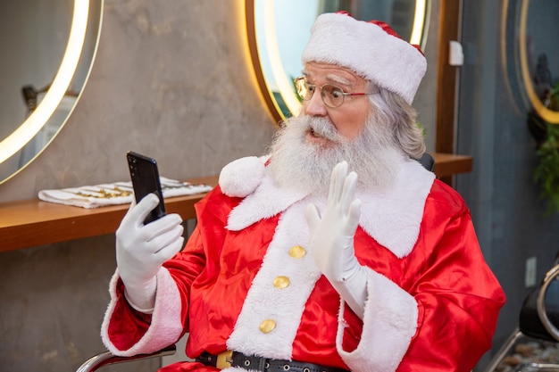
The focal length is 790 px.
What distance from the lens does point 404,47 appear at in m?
1.91

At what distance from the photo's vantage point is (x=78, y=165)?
2354 mm

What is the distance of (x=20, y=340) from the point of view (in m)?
2.29

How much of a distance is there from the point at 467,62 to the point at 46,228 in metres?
2.34

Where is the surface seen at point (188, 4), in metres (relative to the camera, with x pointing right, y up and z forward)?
(-0.30, 0.60, 2.59)

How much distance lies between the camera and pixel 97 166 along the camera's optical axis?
241 cm

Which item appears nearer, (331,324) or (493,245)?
(331,324)

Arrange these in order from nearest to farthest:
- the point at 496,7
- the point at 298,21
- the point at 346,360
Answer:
1. the point at 346,360
2. the point at 298,21
3. the point at 496,7

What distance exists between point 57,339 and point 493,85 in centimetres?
219

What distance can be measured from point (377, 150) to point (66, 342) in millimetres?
1180

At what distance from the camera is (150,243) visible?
152 cm

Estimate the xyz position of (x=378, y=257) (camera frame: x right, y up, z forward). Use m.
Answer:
(0.22, -0.16, 1.75)

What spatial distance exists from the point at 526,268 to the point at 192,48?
1.93m

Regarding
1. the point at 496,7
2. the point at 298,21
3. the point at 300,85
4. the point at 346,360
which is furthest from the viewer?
the point at 496,7

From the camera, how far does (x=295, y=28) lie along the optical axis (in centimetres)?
283

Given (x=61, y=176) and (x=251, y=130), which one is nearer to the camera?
(x=61, y=176)

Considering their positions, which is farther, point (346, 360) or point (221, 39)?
point (221, 39)

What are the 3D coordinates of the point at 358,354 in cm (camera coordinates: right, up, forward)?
(16, -33, 156)

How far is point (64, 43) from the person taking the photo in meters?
2.20

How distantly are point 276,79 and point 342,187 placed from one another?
1.40 meters

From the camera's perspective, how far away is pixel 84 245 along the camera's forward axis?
242cm

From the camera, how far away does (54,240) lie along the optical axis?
1956 millimetres

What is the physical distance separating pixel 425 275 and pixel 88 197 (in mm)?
931
